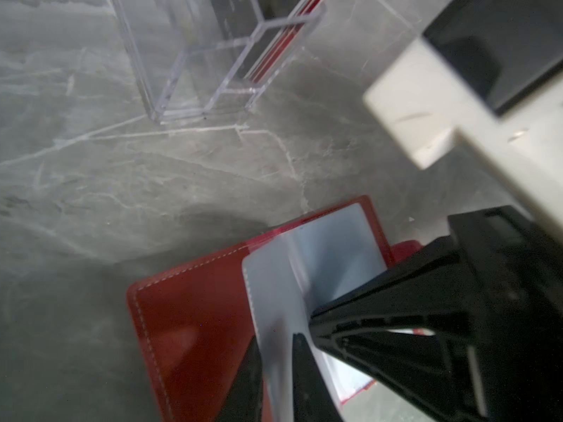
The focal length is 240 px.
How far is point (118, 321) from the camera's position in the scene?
0.115 meters

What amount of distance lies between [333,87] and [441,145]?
0.152 meters

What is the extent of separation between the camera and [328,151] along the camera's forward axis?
0.185 metres

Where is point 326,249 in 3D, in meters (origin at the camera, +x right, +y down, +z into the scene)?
(0.030, 0.024, 0.158)

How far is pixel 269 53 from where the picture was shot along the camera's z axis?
0.125 metres

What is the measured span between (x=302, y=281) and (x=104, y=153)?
0.431 feet

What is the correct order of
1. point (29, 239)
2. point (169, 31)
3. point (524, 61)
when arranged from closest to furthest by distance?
point (524, 61), point (29, 239), point (169, 31)

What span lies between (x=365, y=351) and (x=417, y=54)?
11.8 cm

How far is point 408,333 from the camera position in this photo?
0.110 meters

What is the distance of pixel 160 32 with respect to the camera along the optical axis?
153 mm

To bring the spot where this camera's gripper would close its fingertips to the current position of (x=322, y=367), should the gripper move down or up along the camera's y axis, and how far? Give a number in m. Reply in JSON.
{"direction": "down", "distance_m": 0.038}

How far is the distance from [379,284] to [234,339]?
8.2cm

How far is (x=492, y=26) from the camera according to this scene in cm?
6.3

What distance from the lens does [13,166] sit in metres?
0.114

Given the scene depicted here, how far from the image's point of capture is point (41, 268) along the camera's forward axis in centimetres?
10.9

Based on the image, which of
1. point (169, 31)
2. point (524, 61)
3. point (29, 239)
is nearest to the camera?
point (524, 61)

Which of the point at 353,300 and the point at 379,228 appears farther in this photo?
the point at 379,228

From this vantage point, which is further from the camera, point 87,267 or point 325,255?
point 325,255

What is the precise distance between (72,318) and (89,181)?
63 millimetres

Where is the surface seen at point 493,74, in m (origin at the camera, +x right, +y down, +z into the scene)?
(0.059, -0.036, 0.066)

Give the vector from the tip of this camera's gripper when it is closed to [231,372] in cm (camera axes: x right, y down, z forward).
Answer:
(-2.6, 3.0, 3.3)

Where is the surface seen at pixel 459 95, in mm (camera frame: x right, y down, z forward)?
(52, -31, 69)

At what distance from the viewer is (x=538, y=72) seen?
2.46 inches

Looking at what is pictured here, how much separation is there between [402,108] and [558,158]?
4.3 cm

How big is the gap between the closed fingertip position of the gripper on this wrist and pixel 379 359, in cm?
5.2

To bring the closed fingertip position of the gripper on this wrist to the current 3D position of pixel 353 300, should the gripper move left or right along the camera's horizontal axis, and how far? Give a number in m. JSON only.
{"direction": "right", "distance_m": 0.037}

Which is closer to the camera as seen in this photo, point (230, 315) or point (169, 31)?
point (230, 315)
